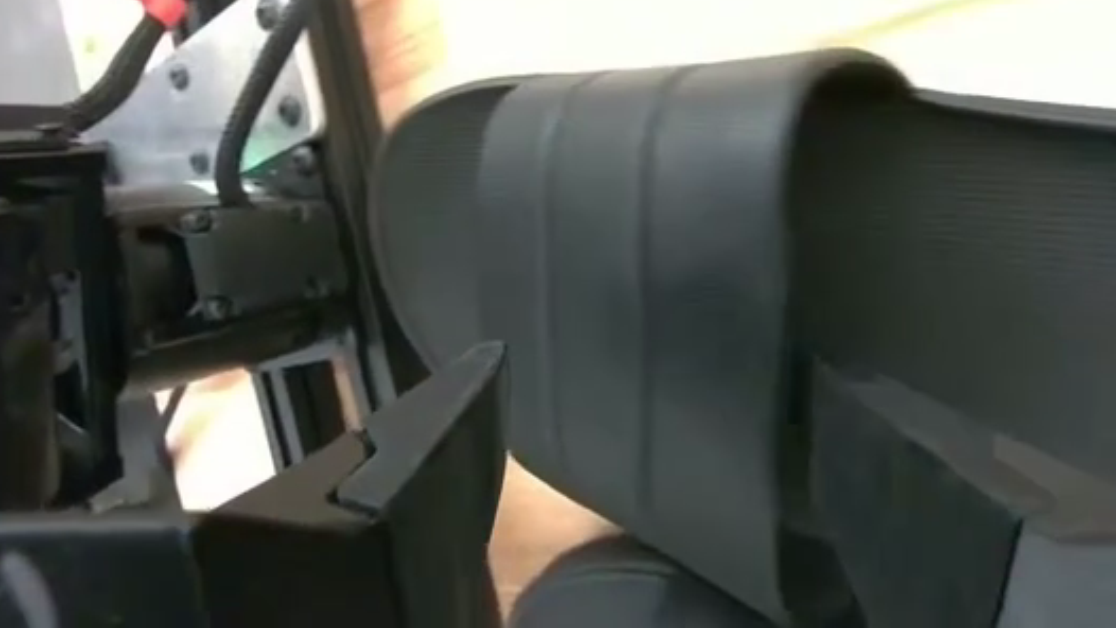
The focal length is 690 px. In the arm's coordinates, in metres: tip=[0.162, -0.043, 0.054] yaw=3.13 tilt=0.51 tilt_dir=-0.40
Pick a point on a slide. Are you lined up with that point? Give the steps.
Slide: pixel (711, 289)
Where the gripper would land: (667, 361)
Gap right in the image ~ 0.008 m
Gap up in the image ~ 0.014 m
Image right, in the arm's axes = (cos(yaw), sin(yaw)) = (cos(3.13), sin(3.13)) = (-1.000, 0.012)
Image up, in the arm's axes = (-sin(yaw), cos(yaw)) = (-0.012, -1.000)
Move = gap right * image right + gap up * image up = 0.008 * (-1.000, 0.012) + 0.014 * (-0.012, -1.000) = (-0.008, -0.014) m
Goal = tip + move = (0.162, -0.043) + (-0.008, -0.014) = (0.154, -0.057) m
Distance to move = sqrt((-0.008)**2 + (-0.014)**2) = 0.016 m
Lined up (within 0.02 m)? 0.016 < 0.02, so yes
